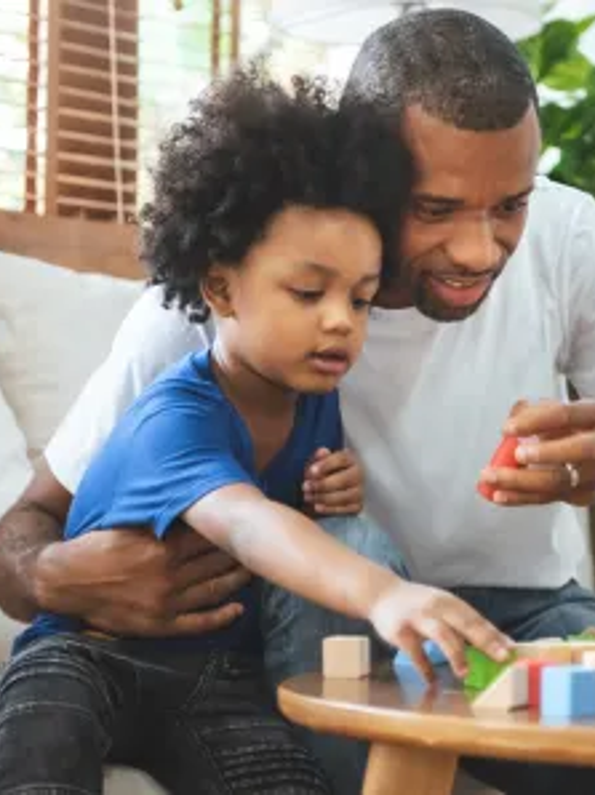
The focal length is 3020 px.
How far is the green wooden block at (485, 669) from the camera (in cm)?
182.3
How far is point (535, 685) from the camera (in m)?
1.752
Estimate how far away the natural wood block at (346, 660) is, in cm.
189.3
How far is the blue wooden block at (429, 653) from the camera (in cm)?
189.4
